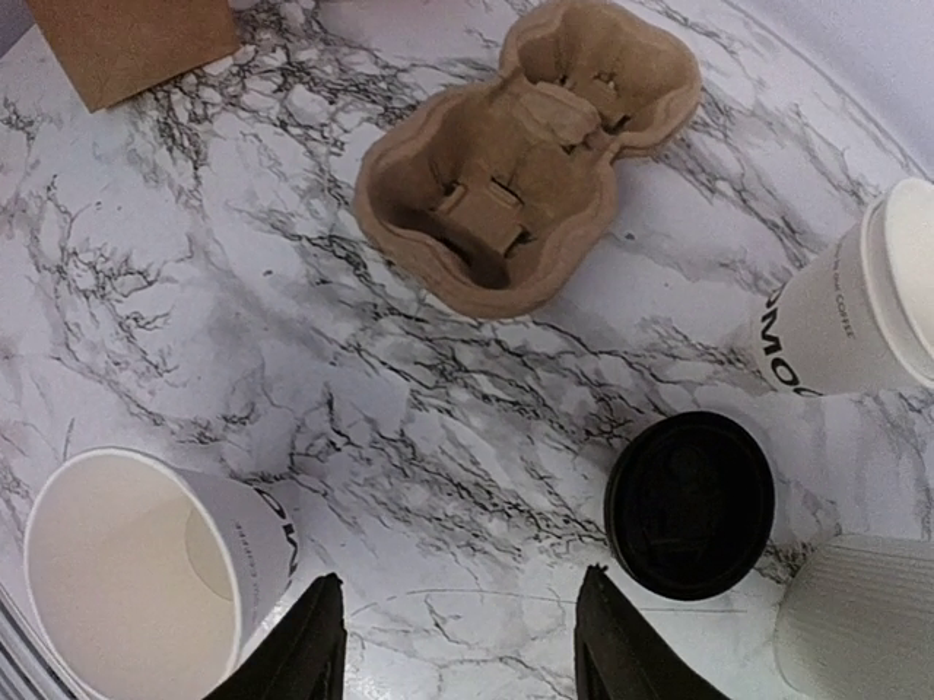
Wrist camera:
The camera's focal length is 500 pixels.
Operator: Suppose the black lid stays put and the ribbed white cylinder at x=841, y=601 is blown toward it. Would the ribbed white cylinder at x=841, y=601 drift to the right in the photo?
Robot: no
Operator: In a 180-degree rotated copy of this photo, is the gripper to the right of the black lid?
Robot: yes
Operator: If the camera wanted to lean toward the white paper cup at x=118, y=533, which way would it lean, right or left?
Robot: left
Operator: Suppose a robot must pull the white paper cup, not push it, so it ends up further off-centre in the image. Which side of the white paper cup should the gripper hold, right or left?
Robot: left
